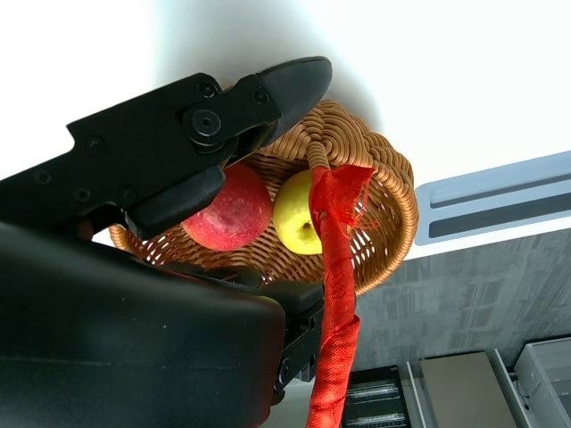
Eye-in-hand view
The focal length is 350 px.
Prompt: Relative to the camera, is point (511, 108) farther off than point (407, 15)? (yes/no)
Response: yes

Prompt: Can you tell how far point (524, 276) is from the camera (meters)?
Response: approximately 1.606 m

Prompt: Would you say point (394, 288) sits under 3 m away from the camera? (yes/no)
Response: yes

Prompt: So how far is point (470, 168) from point (524, 276) (meters)?
Response: approximately 1.618 m

